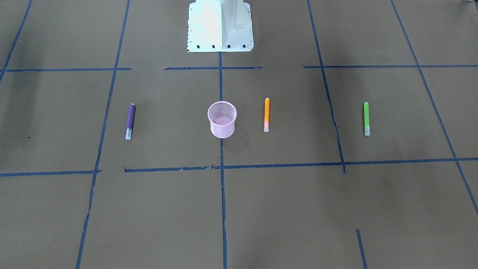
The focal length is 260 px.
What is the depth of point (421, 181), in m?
0.84
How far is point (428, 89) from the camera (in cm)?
100.2
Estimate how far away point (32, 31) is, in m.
1.02
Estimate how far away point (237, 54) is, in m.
1.02
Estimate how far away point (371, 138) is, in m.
0.90
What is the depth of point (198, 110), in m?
0.92
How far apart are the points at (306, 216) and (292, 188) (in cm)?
9.5
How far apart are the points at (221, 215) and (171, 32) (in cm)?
75.9
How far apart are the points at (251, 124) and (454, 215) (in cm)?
70.1
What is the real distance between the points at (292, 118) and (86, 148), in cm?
70.3
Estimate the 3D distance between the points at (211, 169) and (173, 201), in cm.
15.1
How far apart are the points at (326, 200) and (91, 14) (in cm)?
117.2
